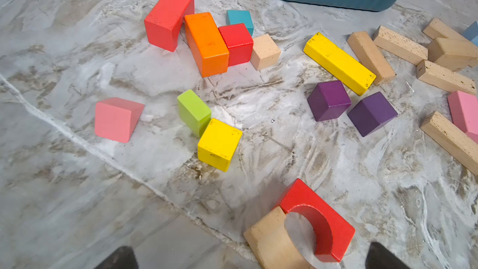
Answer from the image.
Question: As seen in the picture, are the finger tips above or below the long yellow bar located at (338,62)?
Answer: below

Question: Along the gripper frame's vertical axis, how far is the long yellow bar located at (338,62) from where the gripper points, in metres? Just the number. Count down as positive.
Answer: -0.026

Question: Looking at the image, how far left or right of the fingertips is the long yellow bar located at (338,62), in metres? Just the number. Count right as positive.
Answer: 0.105

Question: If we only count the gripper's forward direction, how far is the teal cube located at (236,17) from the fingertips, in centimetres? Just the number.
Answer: 24.3

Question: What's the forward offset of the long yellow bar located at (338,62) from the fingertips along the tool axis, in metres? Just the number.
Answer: 0.219

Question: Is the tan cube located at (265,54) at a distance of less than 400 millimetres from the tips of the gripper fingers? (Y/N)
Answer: Y

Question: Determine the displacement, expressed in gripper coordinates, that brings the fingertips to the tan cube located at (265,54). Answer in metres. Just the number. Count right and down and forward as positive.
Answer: [0.016, -0.039, 0.199]

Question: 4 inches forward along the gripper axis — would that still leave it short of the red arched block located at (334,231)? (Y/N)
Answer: N

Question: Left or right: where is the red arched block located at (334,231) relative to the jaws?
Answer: right

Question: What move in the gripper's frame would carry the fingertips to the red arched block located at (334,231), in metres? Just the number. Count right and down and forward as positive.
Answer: [0.063, 0.059, 0.061]

